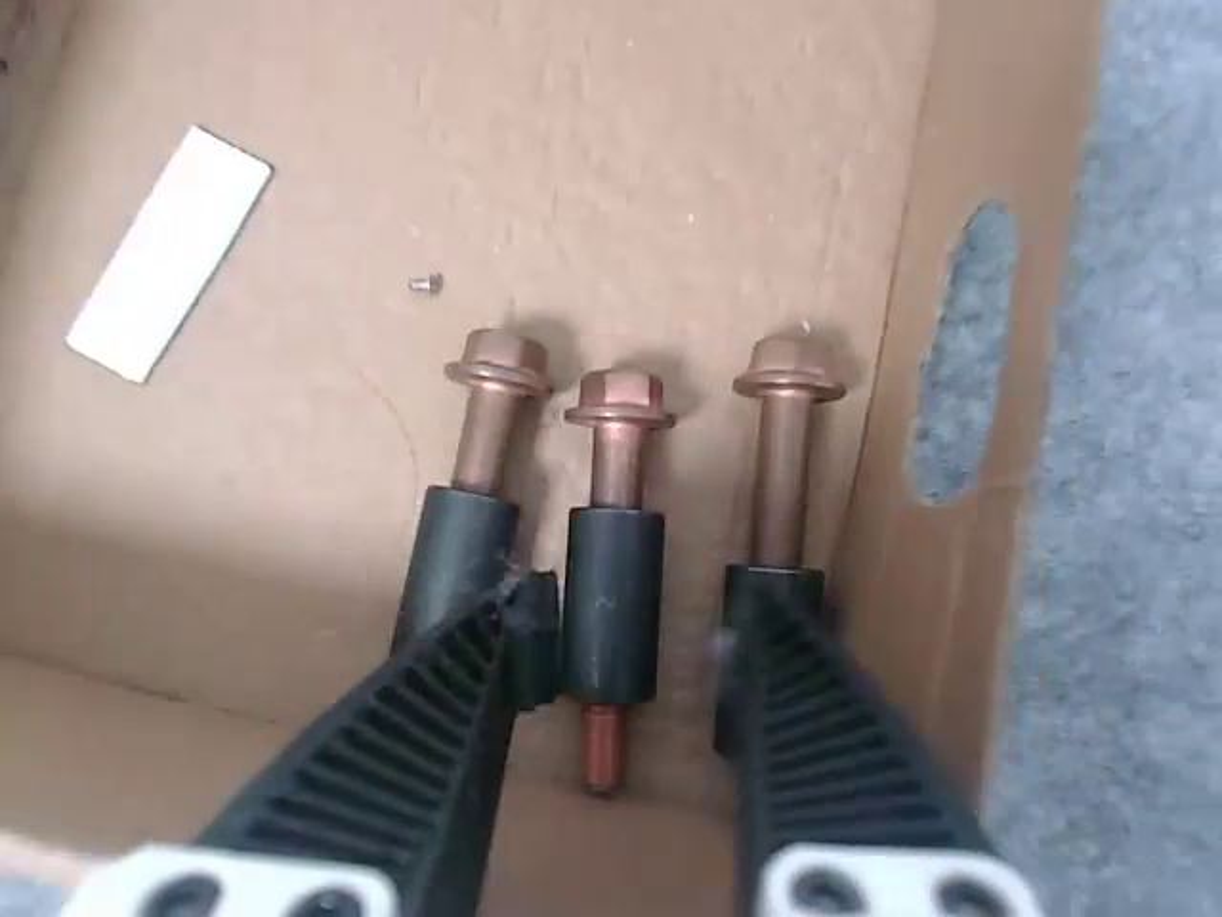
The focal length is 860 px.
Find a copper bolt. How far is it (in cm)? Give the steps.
Pixel: (787, 373)
Opposite edges: (789, 337), (789, 566)
Size in pixels = 566 - 337 = 229 px
Actual size: about 4.2 cm
Depth = focal length * actual size / size in pixels = 860 * 4.2 / 229 = 15.8 cm
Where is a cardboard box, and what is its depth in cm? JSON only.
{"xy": [655, 186], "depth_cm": 17.9}
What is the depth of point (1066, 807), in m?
0.17
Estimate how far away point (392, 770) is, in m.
0.09
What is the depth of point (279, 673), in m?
0.17
